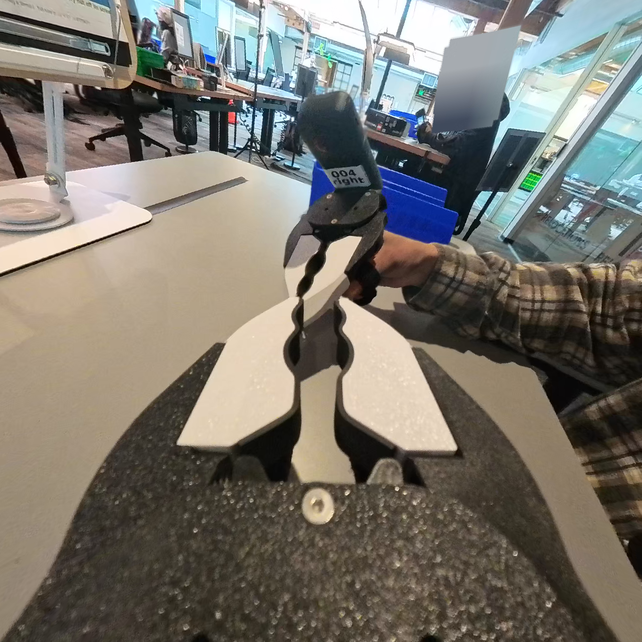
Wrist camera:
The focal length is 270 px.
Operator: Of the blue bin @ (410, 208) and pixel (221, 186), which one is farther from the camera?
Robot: Pixel (221, 186)
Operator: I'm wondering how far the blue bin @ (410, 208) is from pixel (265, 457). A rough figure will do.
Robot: 0.51 metres
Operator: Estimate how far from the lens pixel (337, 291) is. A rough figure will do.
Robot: 0.22 metres
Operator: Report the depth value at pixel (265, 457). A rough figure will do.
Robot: 0.07 metres
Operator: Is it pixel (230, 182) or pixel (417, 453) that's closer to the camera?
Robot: Pixel (417, 453)
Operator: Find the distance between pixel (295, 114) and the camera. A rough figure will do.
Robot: 3.75 metres
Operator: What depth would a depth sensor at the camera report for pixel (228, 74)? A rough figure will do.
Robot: 2.78 metres
